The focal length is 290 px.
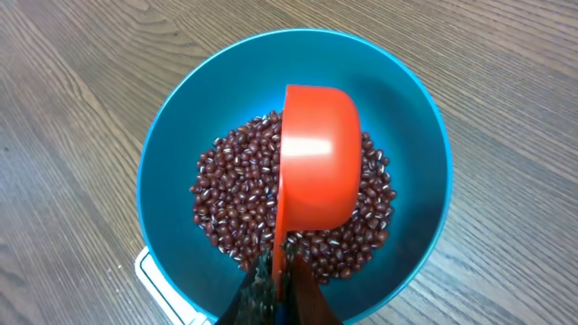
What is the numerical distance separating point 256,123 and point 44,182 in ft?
0.831

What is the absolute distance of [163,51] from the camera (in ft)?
1.105

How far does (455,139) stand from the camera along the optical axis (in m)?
0.241

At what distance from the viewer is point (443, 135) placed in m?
0.138

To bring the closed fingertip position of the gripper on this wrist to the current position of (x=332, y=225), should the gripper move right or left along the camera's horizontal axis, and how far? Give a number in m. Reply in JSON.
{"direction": "right", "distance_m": 0.018}

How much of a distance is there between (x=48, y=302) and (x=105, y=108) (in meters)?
0.197

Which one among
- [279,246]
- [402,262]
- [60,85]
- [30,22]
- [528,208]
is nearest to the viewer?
[279,246]

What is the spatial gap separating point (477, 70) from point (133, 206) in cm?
33.8

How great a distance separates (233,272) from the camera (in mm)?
178

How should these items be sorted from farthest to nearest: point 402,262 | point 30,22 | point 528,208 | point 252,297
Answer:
1. point 30,22
2. point 528,208
3. point 402,262
4. point 252,297

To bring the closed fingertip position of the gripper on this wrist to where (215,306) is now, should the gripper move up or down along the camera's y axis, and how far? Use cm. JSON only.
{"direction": "down", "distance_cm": 3.6}

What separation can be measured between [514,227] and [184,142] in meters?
0.243

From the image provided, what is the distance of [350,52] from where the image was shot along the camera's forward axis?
174 mm

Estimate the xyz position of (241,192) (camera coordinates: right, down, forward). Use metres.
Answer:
(-0.031, 0.022, 0.201)

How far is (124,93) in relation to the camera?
0.327 meters

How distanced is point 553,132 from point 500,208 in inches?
3.00

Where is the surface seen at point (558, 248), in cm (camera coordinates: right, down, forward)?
(18.9, 6.1, 20.3)

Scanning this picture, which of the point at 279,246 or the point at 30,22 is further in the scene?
the point at 30,22

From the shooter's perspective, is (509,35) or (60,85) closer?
(509,35)

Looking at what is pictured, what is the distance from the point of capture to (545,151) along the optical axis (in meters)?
0.225

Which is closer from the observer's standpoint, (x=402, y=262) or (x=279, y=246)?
(x=279, y=246)

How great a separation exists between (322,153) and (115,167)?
270mm

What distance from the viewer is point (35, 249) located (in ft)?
0.930

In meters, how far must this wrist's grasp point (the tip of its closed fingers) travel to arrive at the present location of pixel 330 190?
0.030

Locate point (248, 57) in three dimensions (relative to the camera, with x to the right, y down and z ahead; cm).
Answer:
(-2.5, -6.7, 19.0)

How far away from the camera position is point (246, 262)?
182mm

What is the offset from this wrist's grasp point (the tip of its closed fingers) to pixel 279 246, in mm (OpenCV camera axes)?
(-2, -10, -9)
